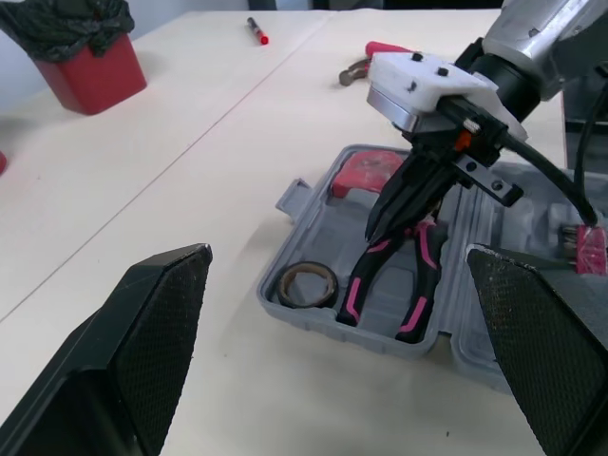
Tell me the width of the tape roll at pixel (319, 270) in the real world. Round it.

Around 4 cm, I'd say.

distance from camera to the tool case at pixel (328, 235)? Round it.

Somewhere near 30 cm.

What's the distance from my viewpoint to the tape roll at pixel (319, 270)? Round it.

The tape roll at pixel (319, 270) sits about 27 cm away.

